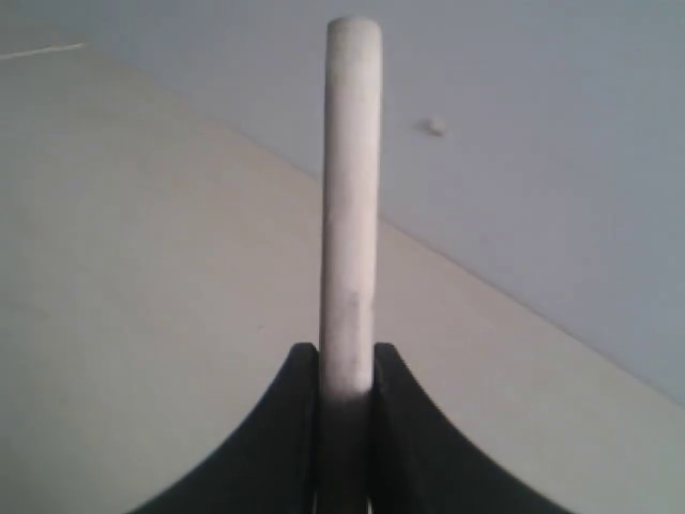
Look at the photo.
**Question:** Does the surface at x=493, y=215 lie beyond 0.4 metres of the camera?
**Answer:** Yes.

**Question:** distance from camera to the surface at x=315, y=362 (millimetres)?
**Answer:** 105 millimetres.

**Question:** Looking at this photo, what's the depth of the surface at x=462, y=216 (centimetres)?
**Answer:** 53.8 centimetres.

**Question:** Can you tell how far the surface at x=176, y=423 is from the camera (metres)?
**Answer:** 0.345 metres.

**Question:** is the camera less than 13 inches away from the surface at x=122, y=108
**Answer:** No.

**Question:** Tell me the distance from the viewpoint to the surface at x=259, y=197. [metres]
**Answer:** 0.570 metres.

